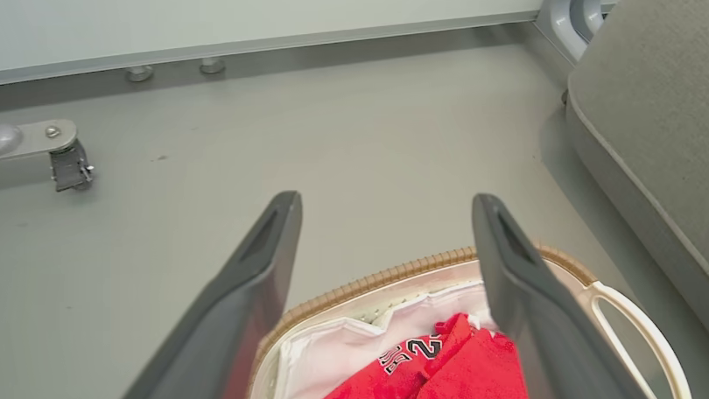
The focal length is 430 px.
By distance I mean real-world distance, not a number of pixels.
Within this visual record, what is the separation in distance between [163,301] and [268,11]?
1.368ft

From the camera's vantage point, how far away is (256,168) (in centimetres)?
61.2

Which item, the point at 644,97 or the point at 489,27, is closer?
the point at 644,97

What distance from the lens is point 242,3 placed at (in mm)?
599

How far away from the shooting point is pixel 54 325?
1.523ft

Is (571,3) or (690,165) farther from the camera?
(571,3)

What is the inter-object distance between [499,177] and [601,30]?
0.229 m

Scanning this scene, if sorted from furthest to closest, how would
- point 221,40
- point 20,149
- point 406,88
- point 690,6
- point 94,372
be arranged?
point 406,88 → point 221,40 → point 20,149 → point 94,372 → point 690,6

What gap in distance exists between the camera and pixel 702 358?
1.524 ft

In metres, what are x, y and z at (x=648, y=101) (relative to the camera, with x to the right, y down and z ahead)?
(0.314, -0.105, 0.437)

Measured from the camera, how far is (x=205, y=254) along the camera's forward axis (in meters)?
0.526

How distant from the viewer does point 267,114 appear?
0.678 m

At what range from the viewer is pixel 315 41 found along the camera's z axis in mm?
680

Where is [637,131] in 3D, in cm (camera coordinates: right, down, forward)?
(31.6, -7.6, 45.7)

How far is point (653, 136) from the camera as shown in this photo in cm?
43.7

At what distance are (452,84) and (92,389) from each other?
0.672 m

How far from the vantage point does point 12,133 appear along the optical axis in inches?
20.10

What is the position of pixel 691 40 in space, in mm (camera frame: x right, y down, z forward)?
(322, -153, 386)

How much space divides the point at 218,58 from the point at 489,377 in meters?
0.631

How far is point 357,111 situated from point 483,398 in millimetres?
483

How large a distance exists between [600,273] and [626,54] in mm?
269

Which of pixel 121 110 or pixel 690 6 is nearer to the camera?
pixel 690 6

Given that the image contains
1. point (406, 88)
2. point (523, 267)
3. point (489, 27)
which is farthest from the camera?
point (489, 27)
